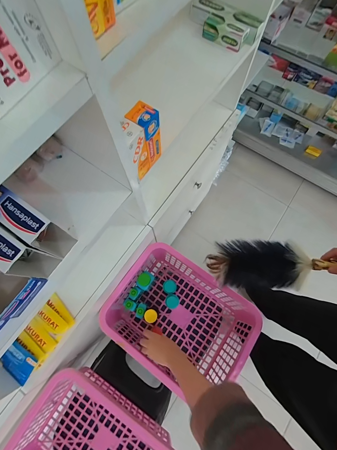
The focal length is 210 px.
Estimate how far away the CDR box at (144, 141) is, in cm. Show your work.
Edge pixels: (138, 100), (140, 180)
Actual size ~ 13.4 cm
Apparent size = sqrt((140 - 138)**2 + (180 - 100)**2) = 80 px
Depth = focal length * actual size / apparent size = 210 * 13.4 / 80 = 35.2 cm
